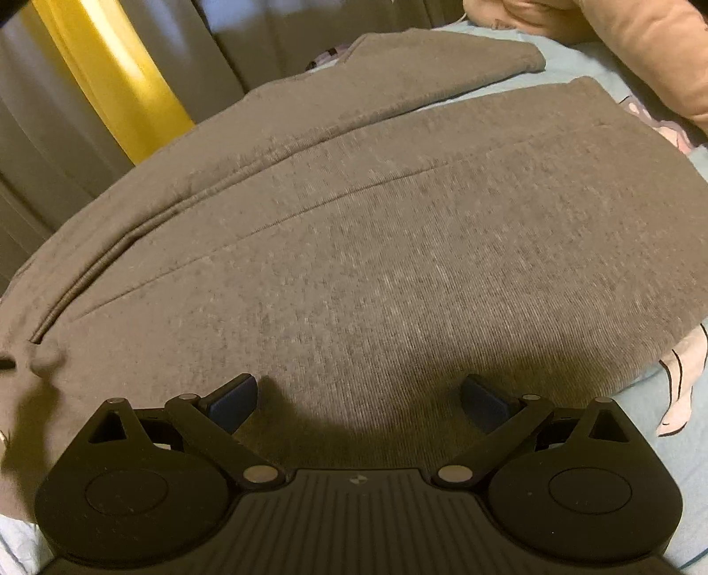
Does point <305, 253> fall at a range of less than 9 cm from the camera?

no

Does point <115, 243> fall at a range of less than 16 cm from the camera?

no

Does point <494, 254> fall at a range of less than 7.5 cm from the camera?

no

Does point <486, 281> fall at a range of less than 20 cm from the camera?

yes

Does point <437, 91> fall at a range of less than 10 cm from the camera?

no

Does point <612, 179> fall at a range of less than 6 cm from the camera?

no

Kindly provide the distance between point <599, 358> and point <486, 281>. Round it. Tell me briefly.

6 cm

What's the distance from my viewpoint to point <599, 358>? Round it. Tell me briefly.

About 11 cm from the camera.

